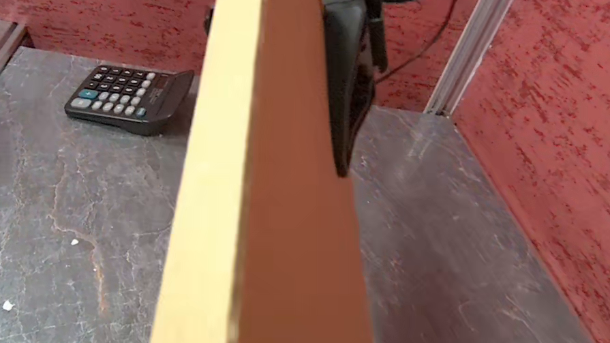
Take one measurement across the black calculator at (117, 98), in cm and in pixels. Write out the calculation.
Physical span: about 13.8 cm
Opposite edges: (73, 95), (180, 104)
Apparent span = sqrt((180 - 73)^2 + (104 - 95)^2) = 107 px
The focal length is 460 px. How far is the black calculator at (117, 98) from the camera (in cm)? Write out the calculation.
Distance from the camera = focal length * physical span / apparent span = 460 * 13.8 / 107 = 59.3 cm
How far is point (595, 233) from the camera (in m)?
0.549
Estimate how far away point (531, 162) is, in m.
0.660
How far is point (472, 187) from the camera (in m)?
0.673
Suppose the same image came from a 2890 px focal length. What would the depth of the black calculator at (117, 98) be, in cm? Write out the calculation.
Distance from the camera = focal length * physical span / apparent span = 2890 * 13.8 / 107 = 372.7 cm
